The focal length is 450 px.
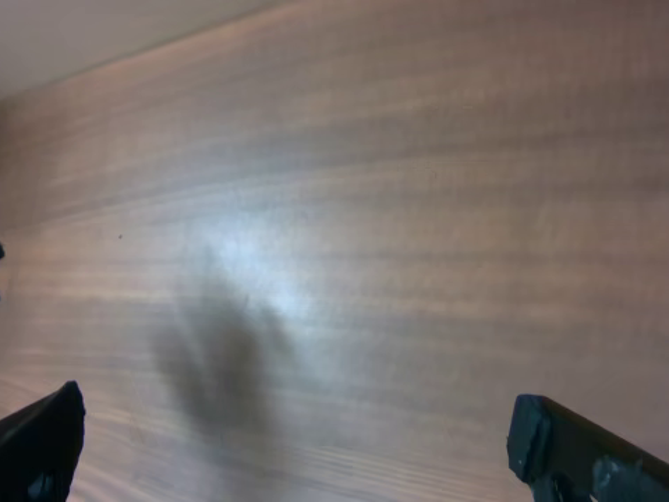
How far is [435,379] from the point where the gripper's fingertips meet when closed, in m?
0.32

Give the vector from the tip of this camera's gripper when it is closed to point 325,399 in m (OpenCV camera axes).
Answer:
(-0.002, 0.106, 0.334)

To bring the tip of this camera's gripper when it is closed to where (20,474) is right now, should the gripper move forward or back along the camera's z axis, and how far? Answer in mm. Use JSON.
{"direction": "back", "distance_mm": 22}

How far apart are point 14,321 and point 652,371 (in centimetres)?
78.6

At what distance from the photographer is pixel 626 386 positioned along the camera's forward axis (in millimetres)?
339

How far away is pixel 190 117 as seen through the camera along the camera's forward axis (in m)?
0.60

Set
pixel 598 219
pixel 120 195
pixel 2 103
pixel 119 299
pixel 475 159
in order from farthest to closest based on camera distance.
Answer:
pixel 2 103 → pixel 120 195 → pixel 119 299 → pixel 475 159 → pixel 598 219

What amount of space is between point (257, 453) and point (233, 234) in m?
0.24

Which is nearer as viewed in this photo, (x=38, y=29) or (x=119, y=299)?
(x=119, y=299)

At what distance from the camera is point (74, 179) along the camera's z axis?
0.68 m

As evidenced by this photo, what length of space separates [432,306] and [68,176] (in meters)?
0.60

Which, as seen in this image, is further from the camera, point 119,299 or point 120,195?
point 120,195

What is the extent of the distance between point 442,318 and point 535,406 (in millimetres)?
315

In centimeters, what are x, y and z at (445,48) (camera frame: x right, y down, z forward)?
(11.1, -20.4, 46.1)

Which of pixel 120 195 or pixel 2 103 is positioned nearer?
pixel 120 195

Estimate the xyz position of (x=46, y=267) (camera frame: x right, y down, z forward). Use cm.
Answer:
(-43.7, 2.4, 65.5)

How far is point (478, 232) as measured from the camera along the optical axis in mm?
406

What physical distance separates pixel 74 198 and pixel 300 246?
414 mm

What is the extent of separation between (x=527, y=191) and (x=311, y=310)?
0.23 meters

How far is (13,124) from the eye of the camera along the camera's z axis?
796mm

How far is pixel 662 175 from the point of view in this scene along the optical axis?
36.0 centimetres

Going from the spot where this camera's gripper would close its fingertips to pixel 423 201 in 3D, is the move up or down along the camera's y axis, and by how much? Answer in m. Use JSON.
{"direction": "up", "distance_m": 0.081}

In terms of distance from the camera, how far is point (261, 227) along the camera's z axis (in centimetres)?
50.4

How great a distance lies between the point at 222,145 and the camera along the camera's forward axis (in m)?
0.56

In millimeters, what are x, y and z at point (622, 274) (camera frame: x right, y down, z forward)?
(217, 17, 356)

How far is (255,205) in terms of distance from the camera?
51.5 cm

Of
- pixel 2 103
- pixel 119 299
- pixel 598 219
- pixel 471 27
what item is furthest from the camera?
pixel 2 103
